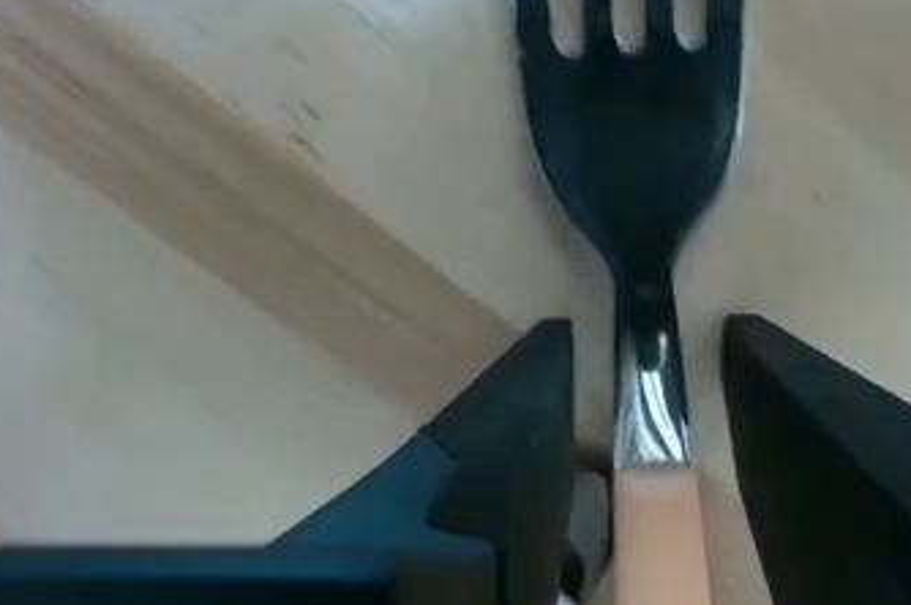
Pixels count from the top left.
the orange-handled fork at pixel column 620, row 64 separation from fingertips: 0.04 metres
